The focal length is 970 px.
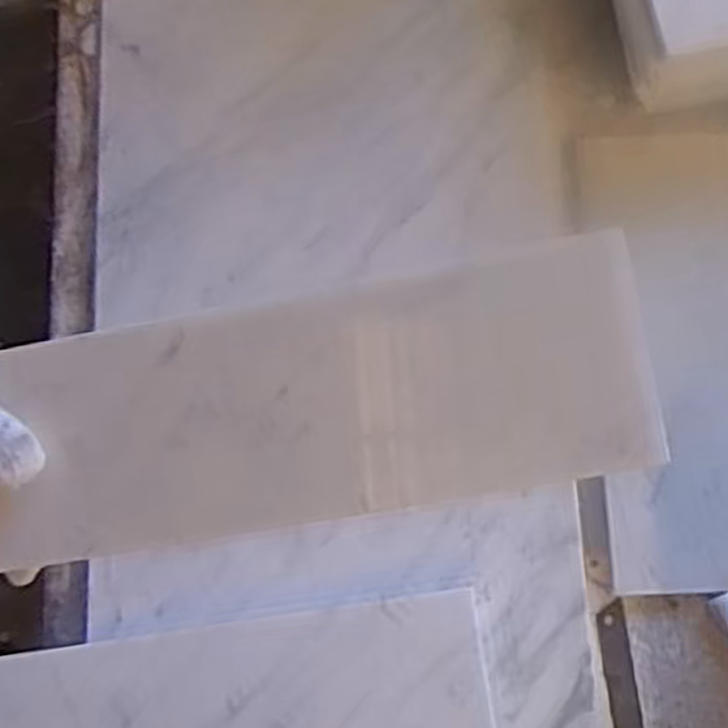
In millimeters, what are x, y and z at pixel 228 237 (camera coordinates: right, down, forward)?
(-91, -85, 659)

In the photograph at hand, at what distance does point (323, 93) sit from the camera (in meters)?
0.682

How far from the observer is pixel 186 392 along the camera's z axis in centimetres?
43.5

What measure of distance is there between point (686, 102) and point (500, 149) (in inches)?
5.08

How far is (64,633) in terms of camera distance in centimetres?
60.6

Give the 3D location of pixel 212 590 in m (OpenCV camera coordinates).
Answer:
(-0.093, 0.139, 0.595)

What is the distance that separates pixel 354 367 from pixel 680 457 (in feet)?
0.933

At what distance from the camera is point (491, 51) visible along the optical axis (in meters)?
0.682

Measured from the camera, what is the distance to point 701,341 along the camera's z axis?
621mm

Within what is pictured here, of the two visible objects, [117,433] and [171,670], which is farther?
[171,670]

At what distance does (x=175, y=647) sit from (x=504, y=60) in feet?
1.468

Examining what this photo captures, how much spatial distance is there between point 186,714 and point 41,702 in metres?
0.088

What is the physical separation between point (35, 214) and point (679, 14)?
516 millimetres

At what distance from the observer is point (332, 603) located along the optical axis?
0.588 meters

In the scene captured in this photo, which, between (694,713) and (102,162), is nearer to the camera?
(694,713)

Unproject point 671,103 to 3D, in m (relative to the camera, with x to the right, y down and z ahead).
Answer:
(0.209, -0.177, 0.665)

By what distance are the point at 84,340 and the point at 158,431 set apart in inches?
2.23

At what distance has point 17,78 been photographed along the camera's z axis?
0.858 meters

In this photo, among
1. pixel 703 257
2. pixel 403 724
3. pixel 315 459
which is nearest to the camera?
pixel 315 459

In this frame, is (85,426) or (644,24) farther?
(644,24)

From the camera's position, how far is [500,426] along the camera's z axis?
398 mm

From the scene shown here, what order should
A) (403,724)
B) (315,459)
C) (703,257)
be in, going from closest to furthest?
1. (315,459)
2. (403,724)
3. (703,257)

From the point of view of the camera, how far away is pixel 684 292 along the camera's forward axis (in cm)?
63.1
